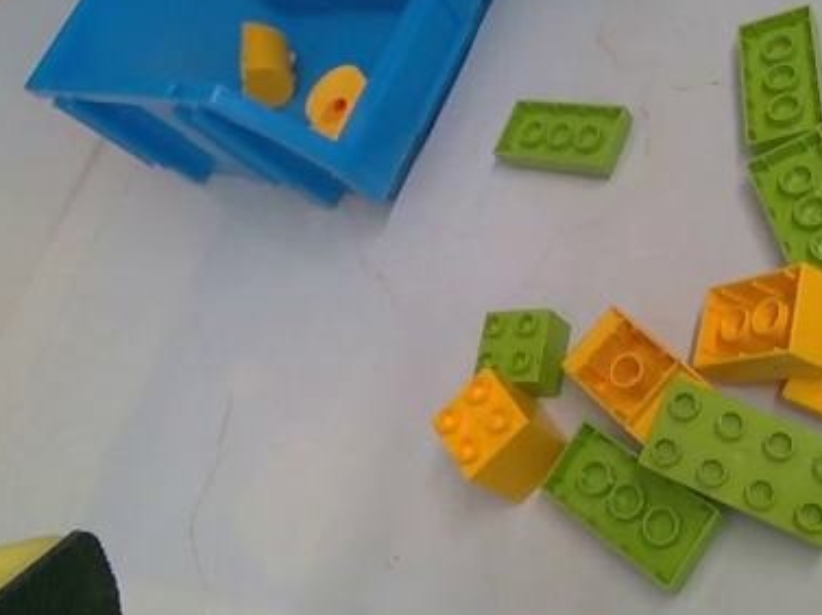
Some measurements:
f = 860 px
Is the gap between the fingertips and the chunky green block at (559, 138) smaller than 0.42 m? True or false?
True.

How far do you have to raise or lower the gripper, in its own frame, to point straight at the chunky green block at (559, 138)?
Down by 0.054 m.

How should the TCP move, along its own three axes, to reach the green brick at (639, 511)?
Right by 0.041 m, down by 0.138 m and forward by 0.163 m.

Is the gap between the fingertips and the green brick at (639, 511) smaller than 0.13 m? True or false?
False.

